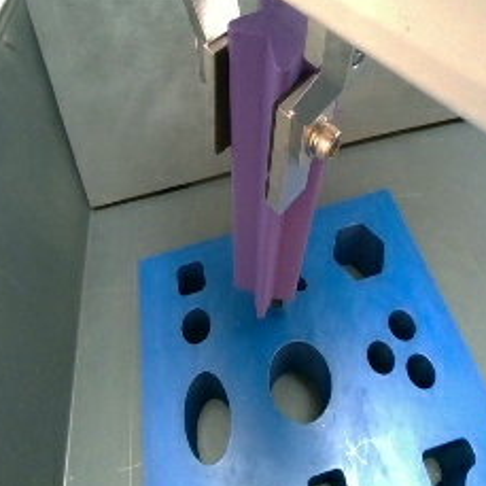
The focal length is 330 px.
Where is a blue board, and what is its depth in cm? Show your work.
Location: (400, 389)
Edge pixels: (143, 344), (463, 344)
Apparent size = 463 - 143 = 320 px
Physical size ~ 23.2 cm
Depth = focal length * physical size / apparent size = 330 * 23.2 / 320 = 23.9 cm
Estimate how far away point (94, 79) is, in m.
0.358
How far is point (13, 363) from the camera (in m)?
0.247
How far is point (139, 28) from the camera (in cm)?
35.4
